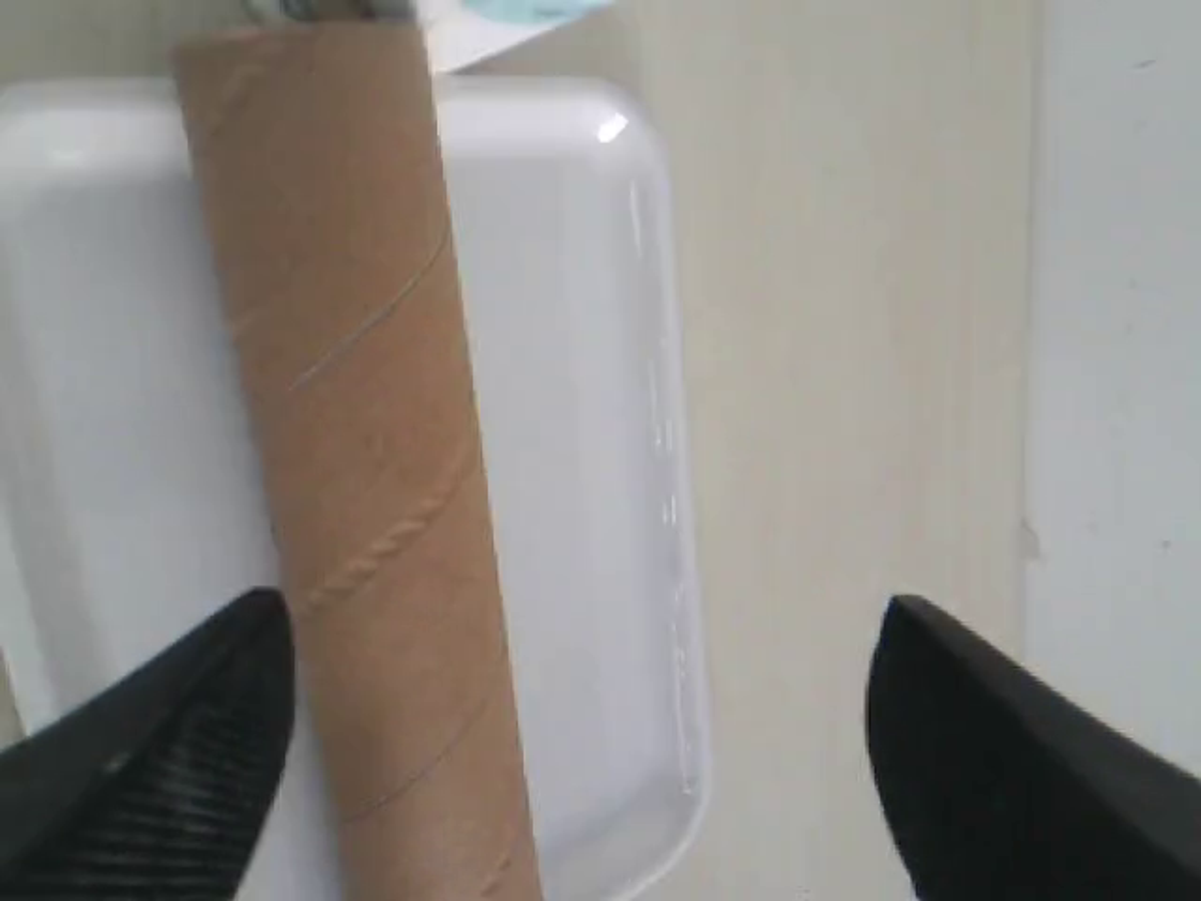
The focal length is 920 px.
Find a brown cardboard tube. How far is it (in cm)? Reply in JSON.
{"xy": [359, 415], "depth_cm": 18.7}
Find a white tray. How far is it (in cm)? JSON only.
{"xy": [584, 376], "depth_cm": 28.1}
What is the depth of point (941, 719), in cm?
10.1
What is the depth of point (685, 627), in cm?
31.8
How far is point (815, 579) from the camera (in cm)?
36.9
